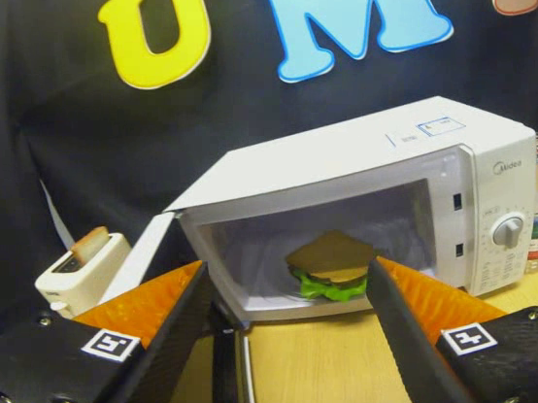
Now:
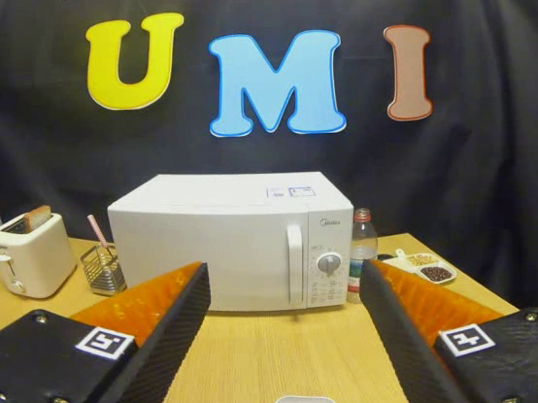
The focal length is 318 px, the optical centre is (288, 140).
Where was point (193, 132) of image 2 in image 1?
[259, 86]
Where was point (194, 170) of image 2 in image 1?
[272, 134]
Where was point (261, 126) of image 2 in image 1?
[345, 55]
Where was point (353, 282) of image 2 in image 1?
[534, 246]
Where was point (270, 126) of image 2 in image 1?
[357, 52]
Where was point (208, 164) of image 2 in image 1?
[287, 122]
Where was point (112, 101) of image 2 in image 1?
[150, 79]
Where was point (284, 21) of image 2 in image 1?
out of view
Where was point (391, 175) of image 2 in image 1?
[522, 91]
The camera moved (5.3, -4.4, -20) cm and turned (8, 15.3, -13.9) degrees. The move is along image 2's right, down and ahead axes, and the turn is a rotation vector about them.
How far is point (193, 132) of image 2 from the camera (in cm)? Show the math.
In image 1: (259, 86)
Lens distortion: too large to triangulate
Estimated depth: about 81.1 cm
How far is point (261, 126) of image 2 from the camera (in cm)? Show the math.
In image 1: (345, 55)
Lens distortion: too large to triangulate
Estimated depth: about 81.6 cm
